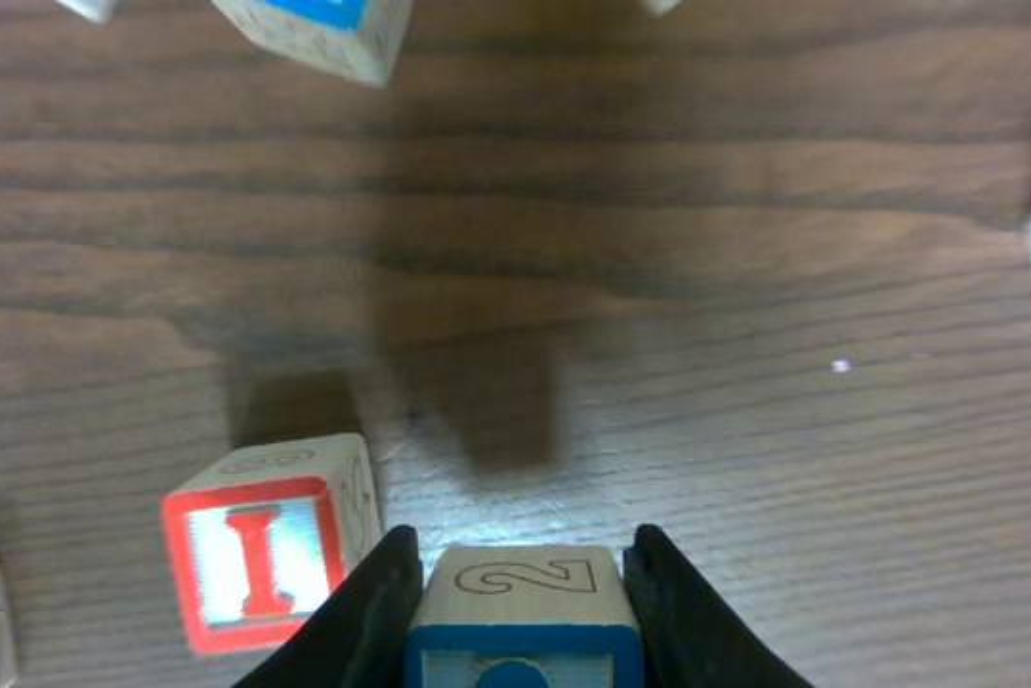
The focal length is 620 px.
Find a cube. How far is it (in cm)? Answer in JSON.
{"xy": [270, 522], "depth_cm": 10.9}
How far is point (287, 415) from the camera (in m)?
0.14
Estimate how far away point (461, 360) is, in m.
0.14
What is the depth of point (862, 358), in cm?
14.1
